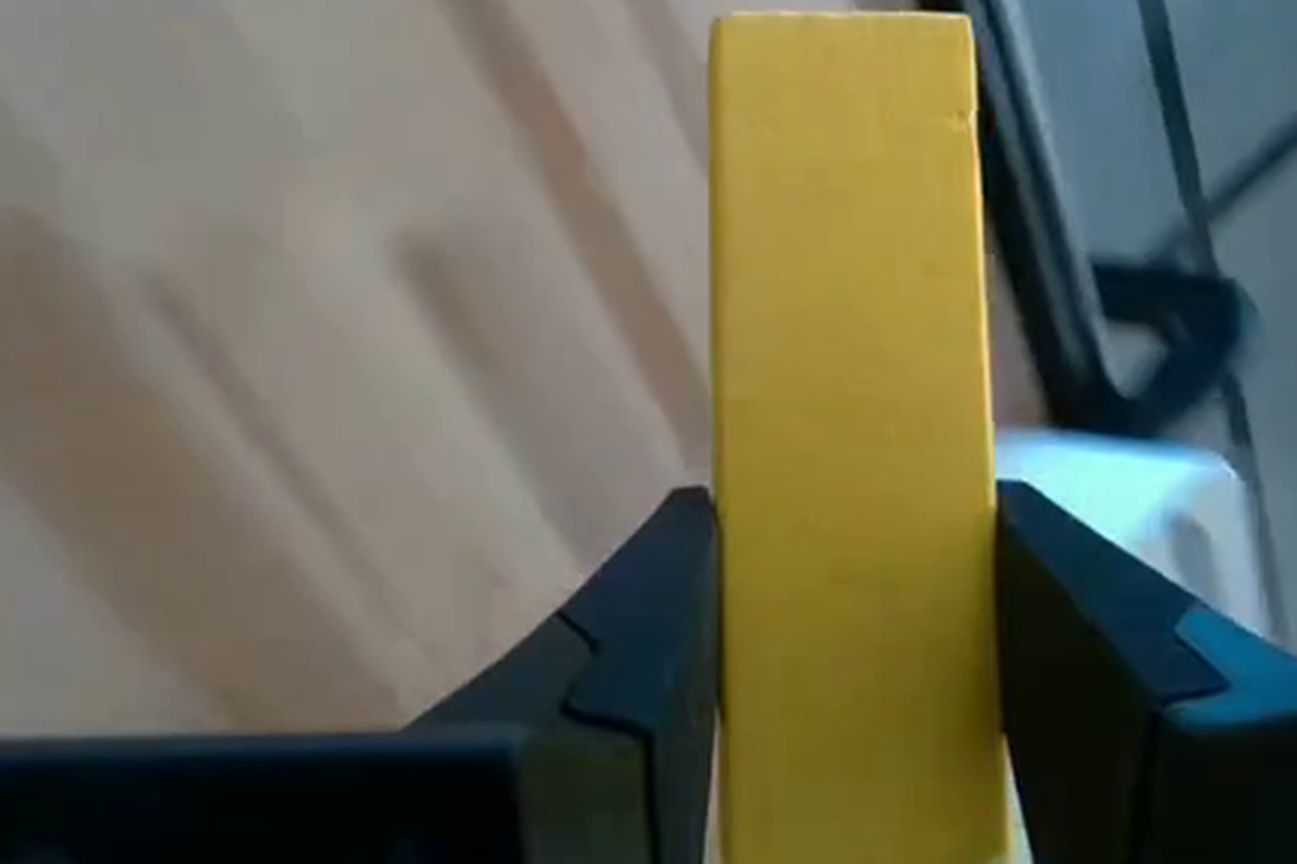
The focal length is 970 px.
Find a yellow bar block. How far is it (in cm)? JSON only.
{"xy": [844, 363], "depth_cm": 9.8}
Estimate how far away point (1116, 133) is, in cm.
120.6
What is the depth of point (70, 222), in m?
0.197
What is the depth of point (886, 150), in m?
0.100
